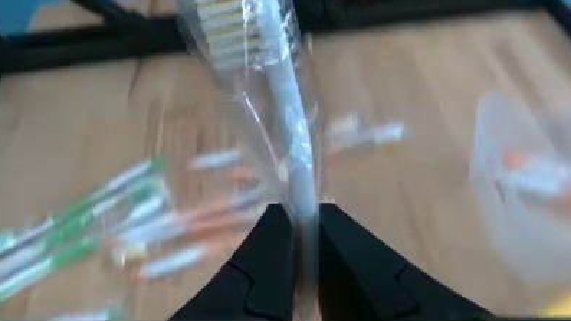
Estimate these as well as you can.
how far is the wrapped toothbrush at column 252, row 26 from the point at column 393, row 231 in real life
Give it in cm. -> Somewhere around 35.0 cm.
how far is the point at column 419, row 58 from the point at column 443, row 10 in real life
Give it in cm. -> Somewhere around 9.8 cm.
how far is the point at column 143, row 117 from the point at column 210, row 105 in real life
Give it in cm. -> Somewhere around 8.0 cm.
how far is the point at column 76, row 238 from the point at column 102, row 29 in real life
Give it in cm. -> Somewhere around 33.3 cm.
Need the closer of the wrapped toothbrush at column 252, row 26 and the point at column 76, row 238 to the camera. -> The wrapped toothbrush at column 252, row 26 is nearer the lens.
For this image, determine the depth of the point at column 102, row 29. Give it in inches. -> It's roughly 24.7 in from the lens.
